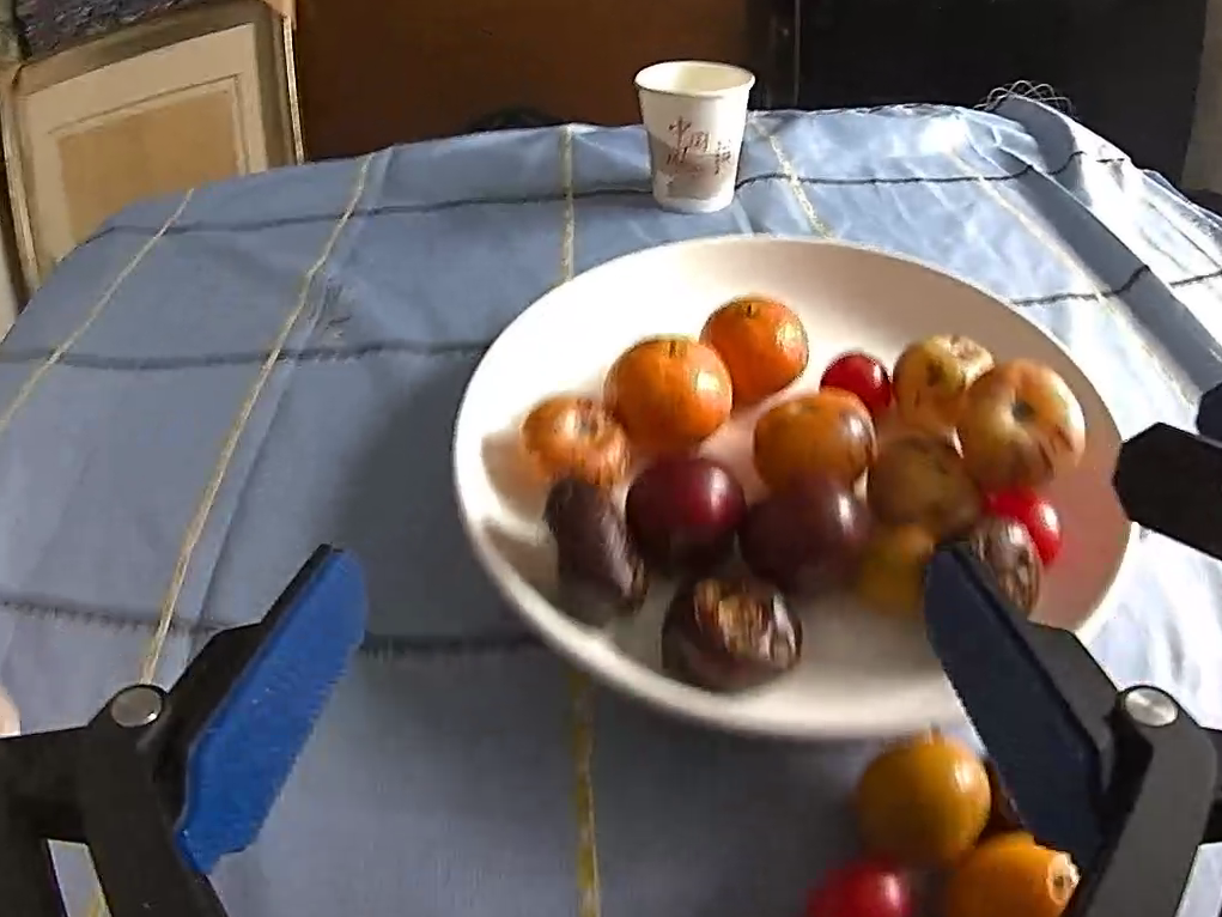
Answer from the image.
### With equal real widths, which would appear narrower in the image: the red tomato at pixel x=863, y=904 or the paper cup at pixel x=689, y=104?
the paper cup

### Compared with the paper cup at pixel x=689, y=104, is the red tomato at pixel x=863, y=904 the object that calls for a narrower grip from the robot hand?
yes

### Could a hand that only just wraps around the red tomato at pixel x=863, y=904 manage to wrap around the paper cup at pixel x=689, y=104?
no

